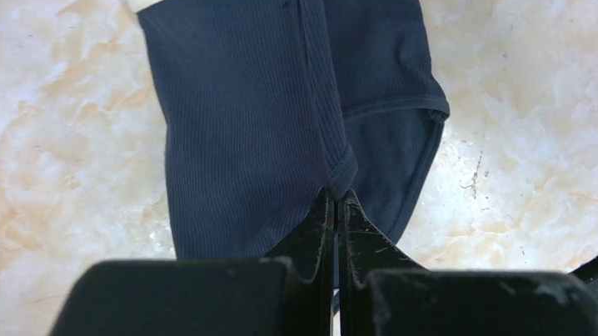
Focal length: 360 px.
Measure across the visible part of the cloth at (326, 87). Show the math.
Real span: about 16.0 cm
Edge pixels: (160, 106), (431, 76)
Span in the image = sqrt((431 - 160)^2 + (106 - 76)^2) = 273 px
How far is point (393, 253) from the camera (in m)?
0.08
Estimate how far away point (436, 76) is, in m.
0.23
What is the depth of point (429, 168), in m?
0.23
